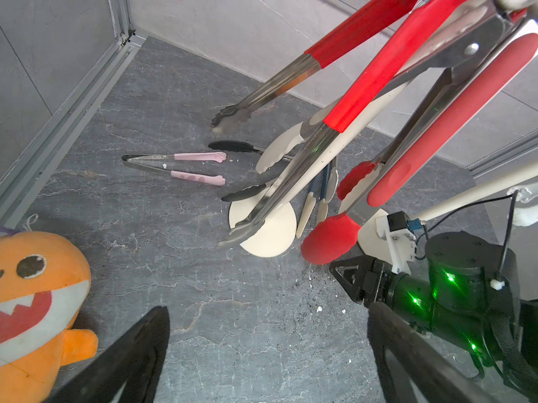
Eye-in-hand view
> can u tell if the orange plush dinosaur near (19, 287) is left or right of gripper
Left.
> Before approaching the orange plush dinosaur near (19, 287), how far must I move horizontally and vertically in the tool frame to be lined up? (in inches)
Left: 9.7in / down: 3.6in.
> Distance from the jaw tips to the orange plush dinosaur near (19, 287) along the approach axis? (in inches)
3.8in.
